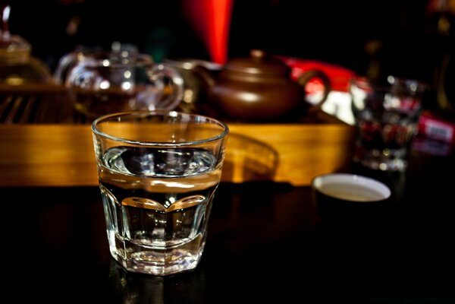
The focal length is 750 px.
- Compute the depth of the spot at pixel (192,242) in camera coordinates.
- Close to 50.7cm.
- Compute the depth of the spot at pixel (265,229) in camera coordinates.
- Close to 56.0cm.
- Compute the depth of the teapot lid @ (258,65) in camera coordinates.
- Close to 65.1cm.
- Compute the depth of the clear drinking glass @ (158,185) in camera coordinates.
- Close to 48.8cm.
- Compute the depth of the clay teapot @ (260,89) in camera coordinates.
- Close to 64.5cm.
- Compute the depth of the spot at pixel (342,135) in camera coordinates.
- Close to 65.7cm.
